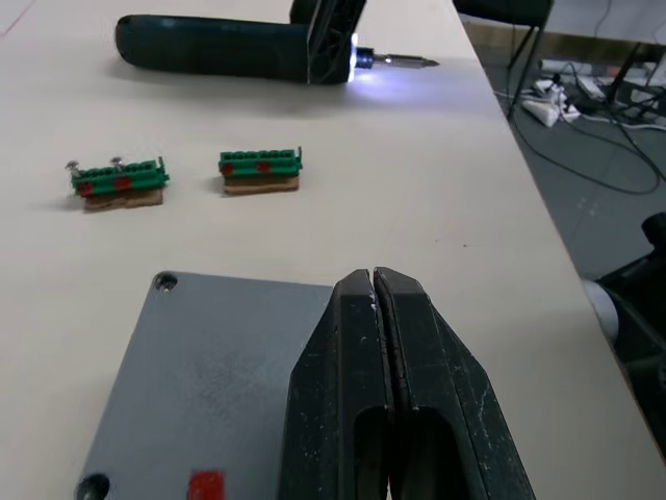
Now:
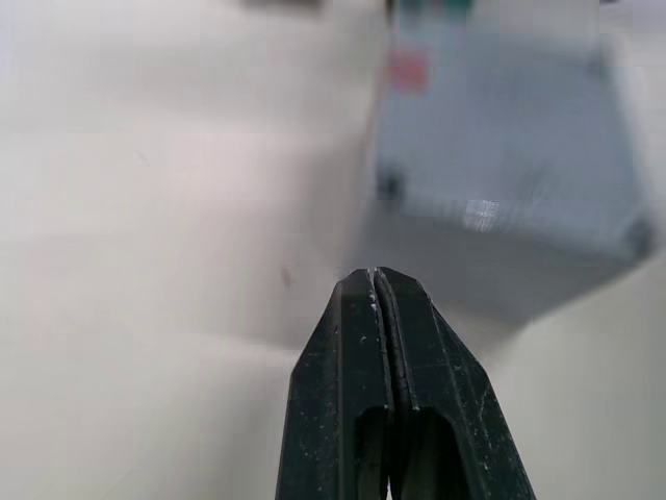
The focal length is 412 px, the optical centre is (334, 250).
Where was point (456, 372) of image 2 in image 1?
on the gripper
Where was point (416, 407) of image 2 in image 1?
on the gripper
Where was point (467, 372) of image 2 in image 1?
on the gripper
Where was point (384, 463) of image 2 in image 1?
on the gripper
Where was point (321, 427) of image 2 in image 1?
on the gripper
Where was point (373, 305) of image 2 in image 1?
on the gripper
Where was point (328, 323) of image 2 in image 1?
on the gripper
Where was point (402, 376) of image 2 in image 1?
on the gripper
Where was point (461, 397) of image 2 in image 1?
on the gripper
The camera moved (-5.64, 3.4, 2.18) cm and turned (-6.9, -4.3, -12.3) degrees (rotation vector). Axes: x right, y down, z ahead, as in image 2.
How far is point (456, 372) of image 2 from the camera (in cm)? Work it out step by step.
Match in image 1: it moves with the camera, so can't triangulate
Estimated depth ≈ 6.2 cm
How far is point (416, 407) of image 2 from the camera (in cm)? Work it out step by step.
Match in image 1: it moves with the camera, so can't triangulate
Estimated depth ≈ 5.7 cm
